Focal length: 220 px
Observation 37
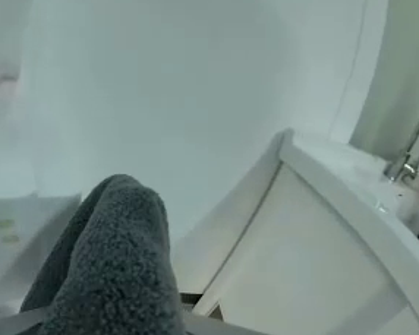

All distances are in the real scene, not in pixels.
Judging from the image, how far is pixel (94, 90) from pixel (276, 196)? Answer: 0.523 m
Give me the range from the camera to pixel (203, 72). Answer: 0.470 m
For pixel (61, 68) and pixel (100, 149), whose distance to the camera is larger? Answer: pixel (100, 149)
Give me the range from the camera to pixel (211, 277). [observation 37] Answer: 0.829 m
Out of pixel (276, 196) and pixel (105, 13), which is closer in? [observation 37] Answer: pixel (105, 13)
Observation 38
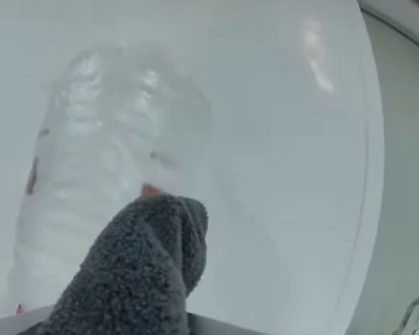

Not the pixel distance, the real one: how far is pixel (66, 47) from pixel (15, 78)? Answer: 0.254 m
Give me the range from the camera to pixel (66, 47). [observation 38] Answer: 0.709 m
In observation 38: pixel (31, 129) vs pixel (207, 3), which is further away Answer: pixel (207, 3)
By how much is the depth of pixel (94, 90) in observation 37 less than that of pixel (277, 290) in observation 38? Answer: 0.267 m
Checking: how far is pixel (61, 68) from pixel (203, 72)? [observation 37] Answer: 0.284 m
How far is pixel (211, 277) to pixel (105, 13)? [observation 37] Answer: 0.880 m
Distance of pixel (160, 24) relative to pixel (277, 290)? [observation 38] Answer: 0.997 m
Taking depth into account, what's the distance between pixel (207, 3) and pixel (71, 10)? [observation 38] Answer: 0.578 m
